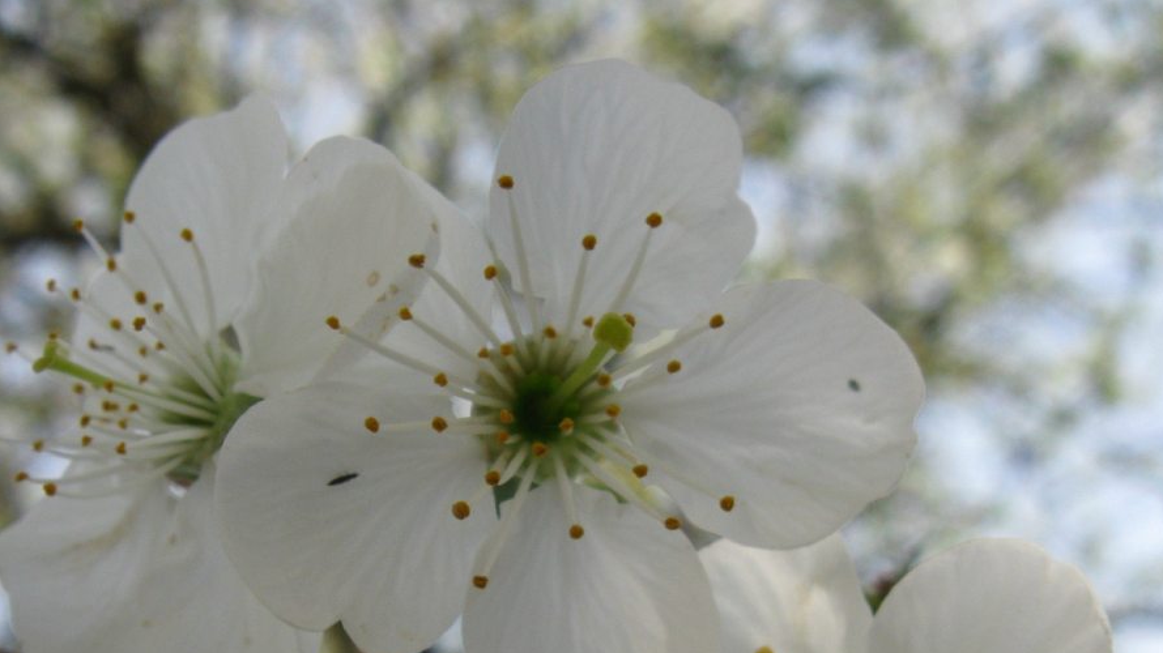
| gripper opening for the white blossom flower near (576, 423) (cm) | 2.7 |
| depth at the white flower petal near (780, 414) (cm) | 10.3 |
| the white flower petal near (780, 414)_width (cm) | 1.2 |
